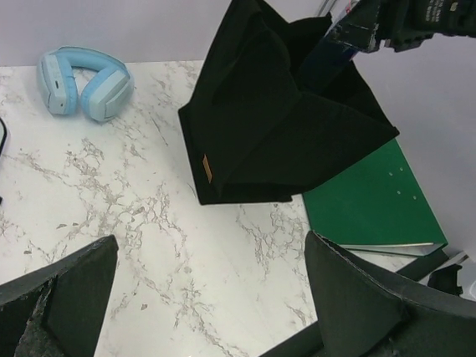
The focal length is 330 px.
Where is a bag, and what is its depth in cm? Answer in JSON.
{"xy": [264, 140], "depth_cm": 48.1}
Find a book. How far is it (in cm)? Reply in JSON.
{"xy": [372, 208], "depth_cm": 71.1}
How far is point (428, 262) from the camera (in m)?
0.745
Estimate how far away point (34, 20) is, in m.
0.621
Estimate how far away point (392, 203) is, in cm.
72.1
